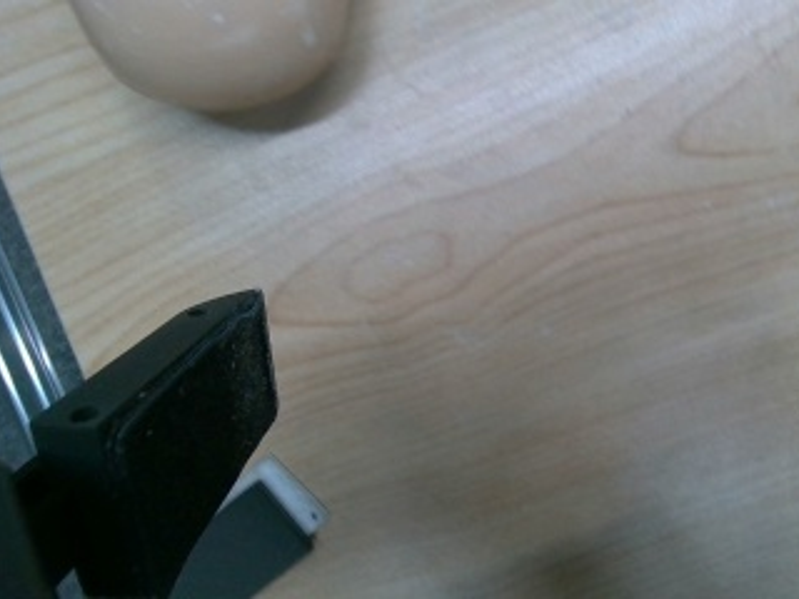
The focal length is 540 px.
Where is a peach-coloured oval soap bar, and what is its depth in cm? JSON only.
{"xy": [213, 56], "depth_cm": 9.7}
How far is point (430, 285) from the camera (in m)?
0.122
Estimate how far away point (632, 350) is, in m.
0.122
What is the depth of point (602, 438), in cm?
12.4
